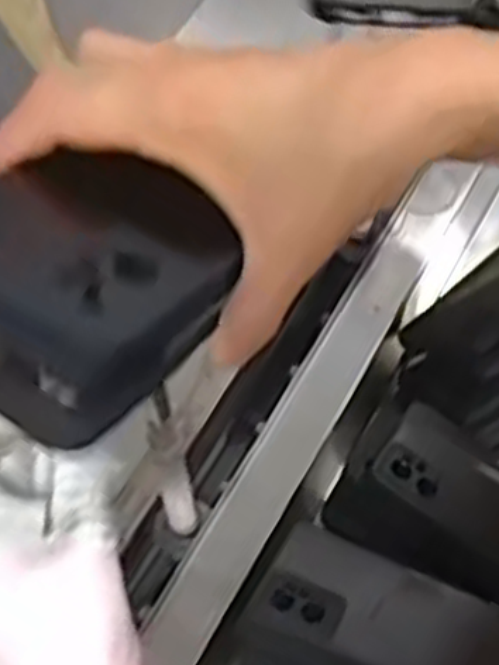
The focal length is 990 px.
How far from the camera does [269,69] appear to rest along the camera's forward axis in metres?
0.314

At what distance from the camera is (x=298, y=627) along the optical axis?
54.9 centimetres

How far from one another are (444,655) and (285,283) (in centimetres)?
30.1

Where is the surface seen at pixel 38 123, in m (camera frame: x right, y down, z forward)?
(-0.065, -0.064, 0.337)

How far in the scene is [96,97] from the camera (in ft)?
1.094

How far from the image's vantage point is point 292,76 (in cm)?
31.1

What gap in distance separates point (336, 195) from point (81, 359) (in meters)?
0.094

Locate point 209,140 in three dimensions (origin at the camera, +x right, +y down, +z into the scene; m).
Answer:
(-0.011, -0.057, 0.320)

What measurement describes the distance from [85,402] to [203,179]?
81 mm

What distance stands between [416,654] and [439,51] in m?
0.349

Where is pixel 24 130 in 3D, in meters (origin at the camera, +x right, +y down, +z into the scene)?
(-0.070, -0.062, 0.339)

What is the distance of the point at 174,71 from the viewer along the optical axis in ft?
1.069

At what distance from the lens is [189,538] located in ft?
2.038

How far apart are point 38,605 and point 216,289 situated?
0.414 ft

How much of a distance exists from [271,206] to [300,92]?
1.40 inches

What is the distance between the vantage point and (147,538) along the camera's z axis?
61.3 centimetres

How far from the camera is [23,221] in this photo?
322mm

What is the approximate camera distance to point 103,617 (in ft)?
1.137
